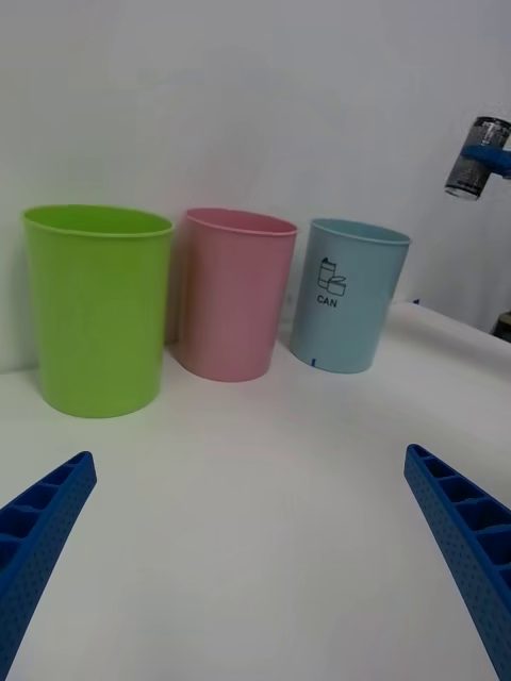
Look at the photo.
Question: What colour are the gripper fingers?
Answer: The gripper fingers are blue.

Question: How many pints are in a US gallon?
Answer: There are 8 US pints in a US gallon.

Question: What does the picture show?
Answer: Three plastic bins stand in a row on a white surface against a pale wall, with a can held up at the right and blue gripper fingers at the lower edges.

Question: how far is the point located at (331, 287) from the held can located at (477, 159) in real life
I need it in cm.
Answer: 23.6 centimetres

